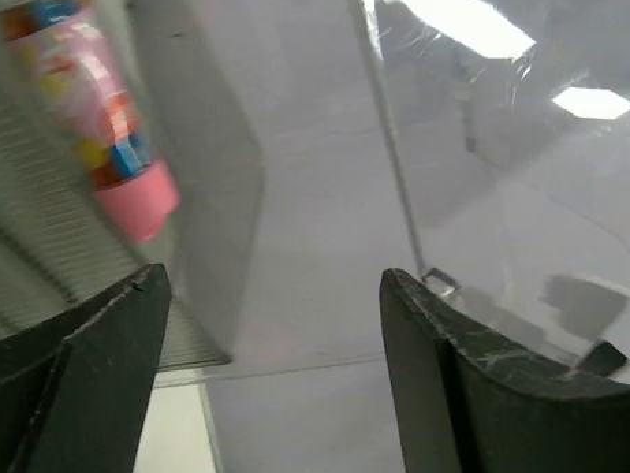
Of point x=297, y=393 and point x=4, y=354, which sits deeper in the scene?
(A) point x=297, y=393
(B) point x=4, y=354
A
What's the straight distance from point x=443, y=324 over to point x=4, y=354?
(A) 14.9 cm
(B) 21.0 cm
(C) 10.6 cm
(D) 7.5 cm
D
Compared to point x=443, y=324, how much farther from the lens is point x=313, y=257?
(A) 53.9 cm
(B) 116.8 cm
A
How far is point x=280, y=172 away from point x=328, y=354?
(A) 14.6 cm
(B) 22.4 cm
B
Guess how far point x=328, y=354 is from the lens.
(A) 64.5 cm
(B) 96.5 cm
A
Say how far point x=313, y=257 is from point x=340, y=323.
(A) 5.0 cm
(B) 8.4 cm
B
Camera-to-point x=280, y=172 range?
(A) 118.8 cm
(B) 64.1 cm
B
i need the depth for point x=340, y=323
(A) 63.9 cm
(B) 103.3 cm
A
